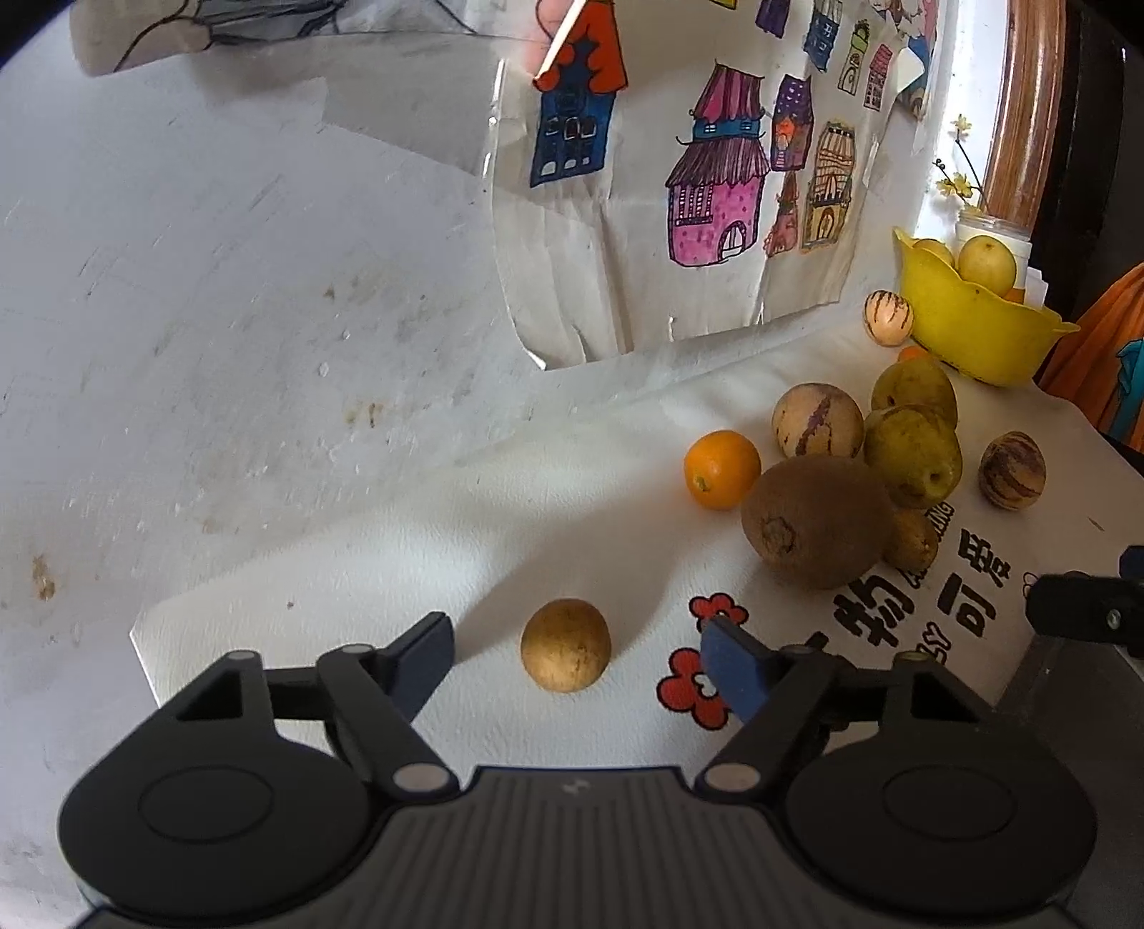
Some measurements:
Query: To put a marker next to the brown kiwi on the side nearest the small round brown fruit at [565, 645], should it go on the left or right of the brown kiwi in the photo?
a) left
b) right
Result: a
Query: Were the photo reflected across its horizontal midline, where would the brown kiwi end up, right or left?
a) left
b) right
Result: b
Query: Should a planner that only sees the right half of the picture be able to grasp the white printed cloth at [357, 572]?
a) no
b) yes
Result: a
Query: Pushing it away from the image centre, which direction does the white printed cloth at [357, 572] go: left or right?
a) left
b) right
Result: a
